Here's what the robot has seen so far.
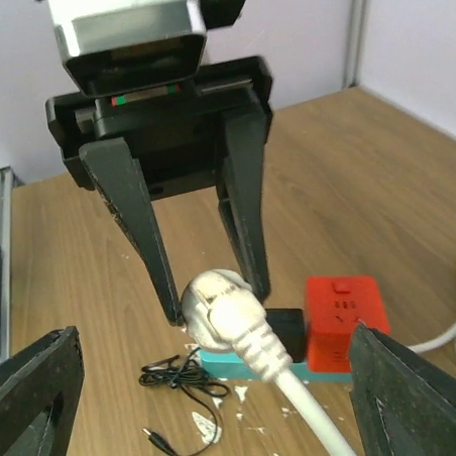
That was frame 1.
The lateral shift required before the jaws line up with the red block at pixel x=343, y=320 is 4.0 inches to the right.
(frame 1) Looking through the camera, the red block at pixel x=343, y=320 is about 12.3 inches away.
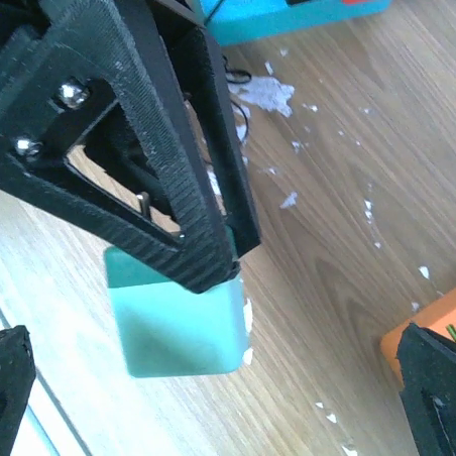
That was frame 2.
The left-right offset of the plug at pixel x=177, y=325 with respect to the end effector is 0.5 inches to the left.
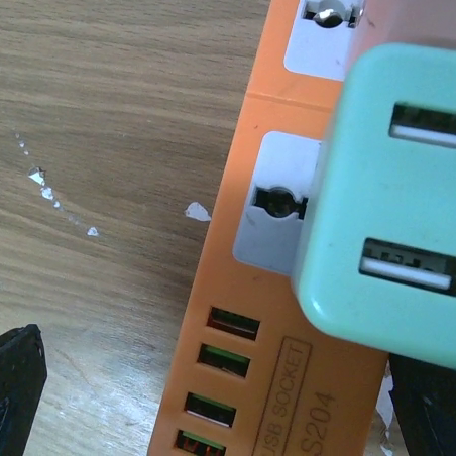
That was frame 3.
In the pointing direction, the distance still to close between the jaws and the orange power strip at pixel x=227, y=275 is 0.3 inches.
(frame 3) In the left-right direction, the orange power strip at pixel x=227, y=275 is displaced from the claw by 0.1 inches to the right.
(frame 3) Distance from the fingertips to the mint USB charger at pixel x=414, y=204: 2.5 inches.
